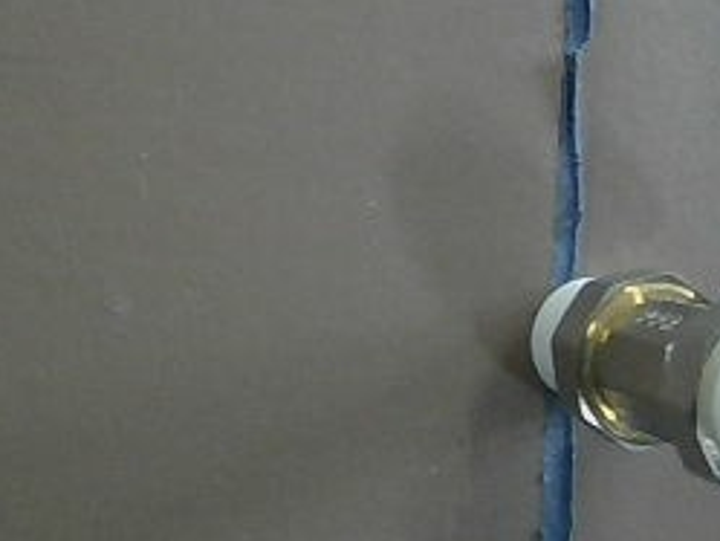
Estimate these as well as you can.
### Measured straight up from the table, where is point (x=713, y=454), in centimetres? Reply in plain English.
Point (x=713, y=454) is 7.9 cm above the table.

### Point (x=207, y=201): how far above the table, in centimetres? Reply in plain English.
Relative to the table, the height of point (x=207, y=201) is 0.0 cm.

